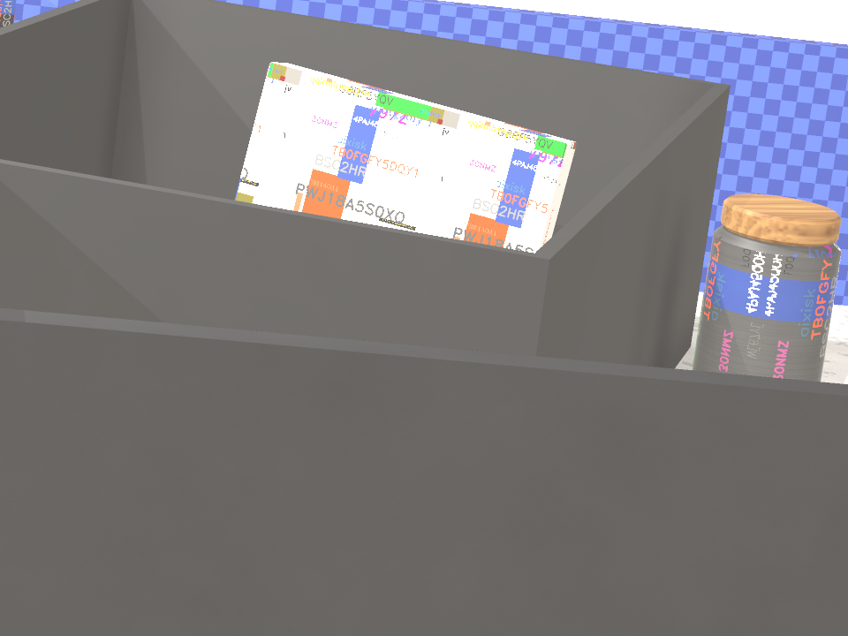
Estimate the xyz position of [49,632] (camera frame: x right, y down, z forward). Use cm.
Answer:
(-15.5, 13.0, 142.4)

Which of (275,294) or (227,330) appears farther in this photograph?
(275,294)

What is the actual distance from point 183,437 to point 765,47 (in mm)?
1205

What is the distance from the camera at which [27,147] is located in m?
2.073

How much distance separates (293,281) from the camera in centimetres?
161.6

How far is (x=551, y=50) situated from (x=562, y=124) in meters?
0.344

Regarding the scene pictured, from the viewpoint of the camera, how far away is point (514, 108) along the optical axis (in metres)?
2.184

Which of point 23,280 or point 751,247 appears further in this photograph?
point 751,247

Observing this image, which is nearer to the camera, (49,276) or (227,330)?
(227,330)

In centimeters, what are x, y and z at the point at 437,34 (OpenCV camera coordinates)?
(1.0, -20.5, 250.0)

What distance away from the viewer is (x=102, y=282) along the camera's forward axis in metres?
1.637

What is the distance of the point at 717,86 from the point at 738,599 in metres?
0.734

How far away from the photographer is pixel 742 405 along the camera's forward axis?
1444 millimetres

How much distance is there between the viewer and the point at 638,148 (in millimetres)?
2171

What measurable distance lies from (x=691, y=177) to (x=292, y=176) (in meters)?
0.238

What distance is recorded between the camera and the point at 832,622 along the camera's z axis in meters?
1.474

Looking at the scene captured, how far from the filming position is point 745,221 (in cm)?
189.3
